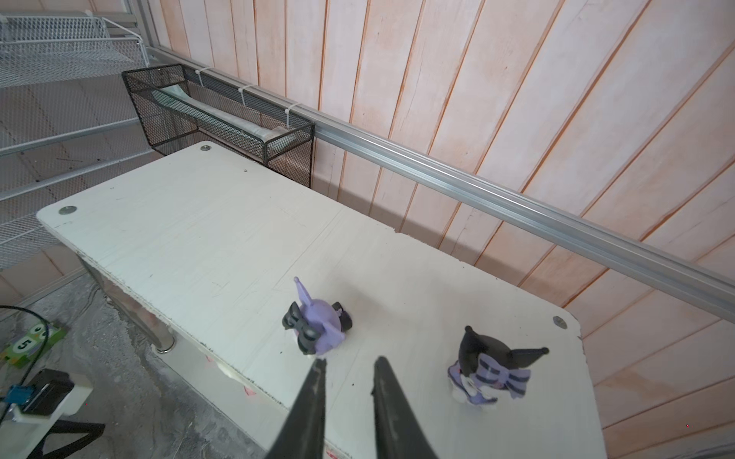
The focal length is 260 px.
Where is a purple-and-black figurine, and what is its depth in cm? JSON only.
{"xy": [488, 368], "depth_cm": 15.5}
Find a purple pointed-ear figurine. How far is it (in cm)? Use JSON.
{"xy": [320, 322], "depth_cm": 16.5}
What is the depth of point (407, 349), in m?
0.21
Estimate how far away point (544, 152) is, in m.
0.33
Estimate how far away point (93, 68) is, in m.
0.45
